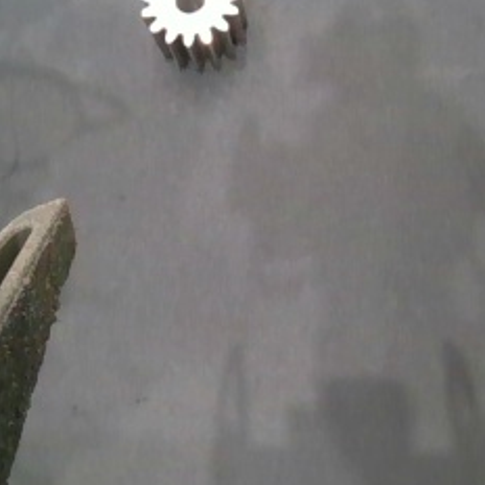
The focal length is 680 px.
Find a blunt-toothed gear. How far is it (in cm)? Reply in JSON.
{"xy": [191, 1], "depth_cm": 34.3}
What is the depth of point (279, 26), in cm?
36.0
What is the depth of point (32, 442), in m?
0.336
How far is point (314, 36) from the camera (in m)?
0.358
